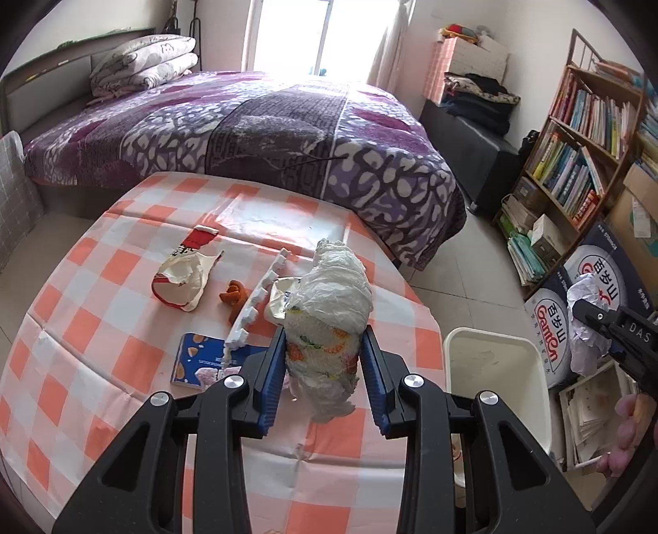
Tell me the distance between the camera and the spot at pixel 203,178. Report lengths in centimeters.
45.3 centimeters.
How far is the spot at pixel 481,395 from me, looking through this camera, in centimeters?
6.1 centimeters.
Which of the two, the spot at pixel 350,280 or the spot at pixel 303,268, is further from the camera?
The spot at pixel 303,268.
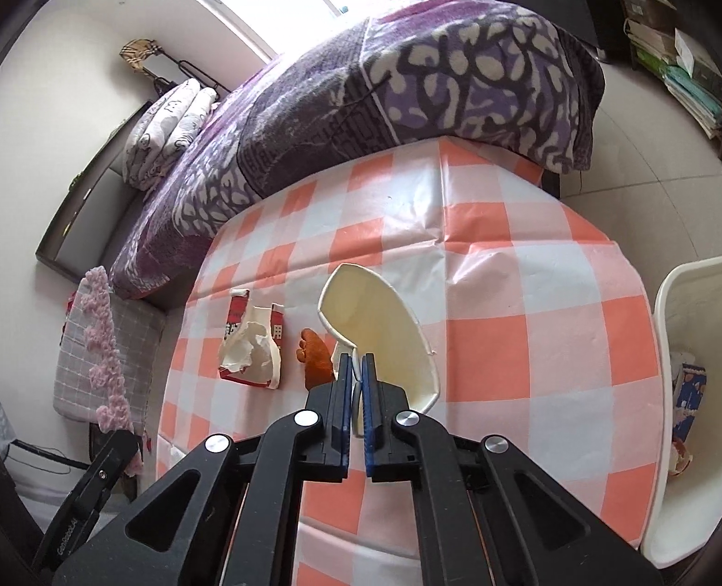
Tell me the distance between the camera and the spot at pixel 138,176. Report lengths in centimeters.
126.1 centimeters.
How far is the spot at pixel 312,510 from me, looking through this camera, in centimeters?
18.3 centimeters.
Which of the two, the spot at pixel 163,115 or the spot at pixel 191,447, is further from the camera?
The spot at pixel 163,115.
